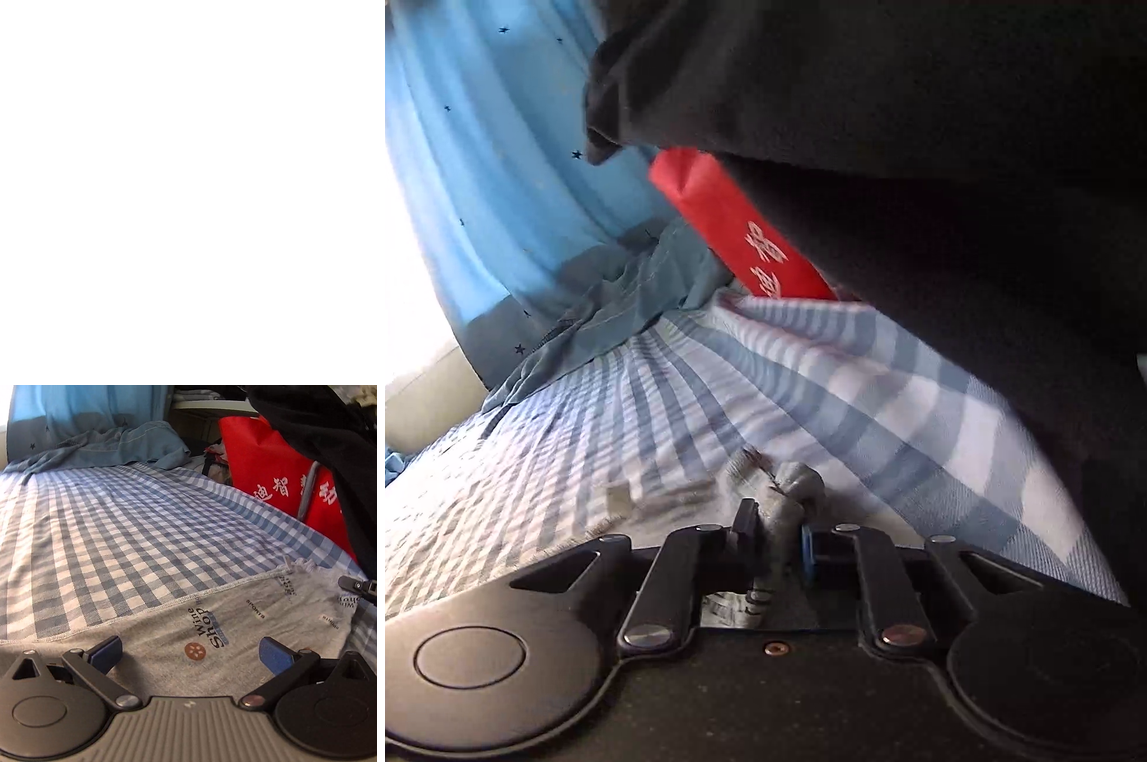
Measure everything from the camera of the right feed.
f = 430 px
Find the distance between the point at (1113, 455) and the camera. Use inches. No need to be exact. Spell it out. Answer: four inches
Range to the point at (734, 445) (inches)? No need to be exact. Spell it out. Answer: eleven inches
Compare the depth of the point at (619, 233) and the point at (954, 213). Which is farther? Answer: the point at (619, 233)
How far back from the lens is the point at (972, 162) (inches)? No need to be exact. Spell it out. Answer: four inches
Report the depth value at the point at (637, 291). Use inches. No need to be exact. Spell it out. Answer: forty-six inches
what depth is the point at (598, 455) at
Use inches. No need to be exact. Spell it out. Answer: fifteen inches
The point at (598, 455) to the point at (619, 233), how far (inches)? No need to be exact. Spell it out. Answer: forty-six inches
